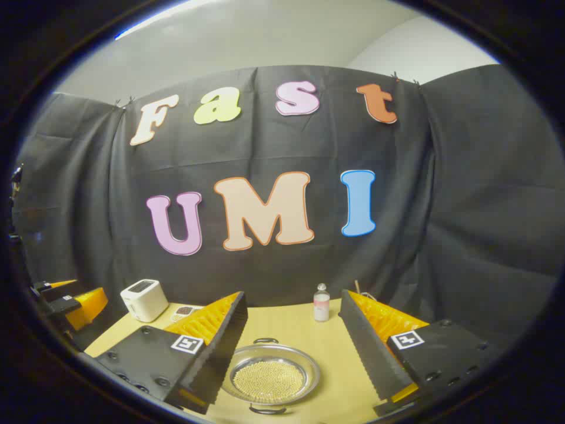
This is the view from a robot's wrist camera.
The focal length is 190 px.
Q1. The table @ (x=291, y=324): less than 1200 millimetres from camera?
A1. yes

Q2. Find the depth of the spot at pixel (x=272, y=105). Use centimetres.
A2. ~68.4 centimetres

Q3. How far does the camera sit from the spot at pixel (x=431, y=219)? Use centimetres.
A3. ~76.0 centimetres

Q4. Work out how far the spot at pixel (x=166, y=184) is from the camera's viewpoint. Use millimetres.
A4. ~724 millimetres

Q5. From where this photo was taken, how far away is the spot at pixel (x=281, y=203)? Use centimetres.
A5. ~72.4 centimetres

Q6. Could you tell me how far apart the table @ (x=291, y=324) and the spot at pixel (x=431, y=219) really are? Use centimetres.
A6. ~88.3 centimetres

